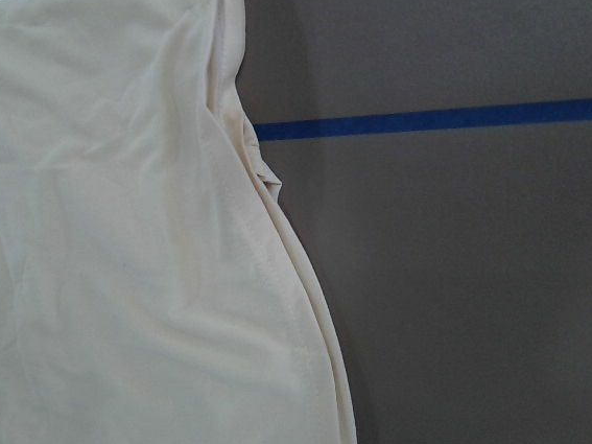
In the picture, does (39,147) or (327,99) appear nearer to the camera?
(327,99)

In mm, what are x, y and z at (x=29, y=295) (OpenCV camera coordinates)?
(-182, 50, 325)

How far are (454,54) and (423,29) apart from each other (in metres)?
0.02

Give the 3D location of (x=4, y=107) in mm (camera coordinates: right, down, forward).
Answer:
(-197, -78, 323)

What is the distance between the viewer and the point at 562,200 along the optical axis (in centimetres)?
23.9

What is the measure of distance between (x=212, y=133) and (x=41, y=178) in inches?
5.23

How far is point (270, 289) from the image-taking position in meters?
0.28

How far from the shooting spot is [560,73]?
0.775 feet

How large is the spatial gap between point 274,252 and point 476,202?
0.11 m

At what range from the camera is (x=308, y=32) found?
27.0 centimetres

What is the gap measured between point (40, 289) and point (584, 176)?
0.33m

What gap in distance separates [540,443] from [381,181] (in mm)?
157

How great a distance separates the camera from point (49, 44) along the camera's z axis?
314mm

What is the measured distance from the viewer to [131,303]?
0.30 meters

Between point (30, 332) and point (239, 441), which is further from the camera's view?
point (30, 332)

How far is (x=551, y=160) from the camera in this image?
0.24 meters

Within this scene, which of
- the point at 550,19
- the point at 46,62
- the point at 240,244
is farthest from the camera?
the point at 46,62

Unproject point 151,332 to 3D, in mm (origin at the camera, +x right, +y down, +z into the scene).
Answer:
(-89, 69, 297)

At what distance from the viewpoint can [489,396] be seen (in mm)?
253

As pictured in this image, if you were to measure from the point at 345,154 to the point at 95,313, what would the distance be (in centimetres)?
18.9

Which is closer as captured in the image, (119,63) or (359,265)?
(359,265)

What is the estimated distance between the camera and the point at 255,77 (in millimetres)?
280

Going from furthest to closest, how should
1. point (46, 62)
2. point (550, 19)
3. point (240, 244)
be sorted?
point (46, 62), point (240, 244), point (550, 19)
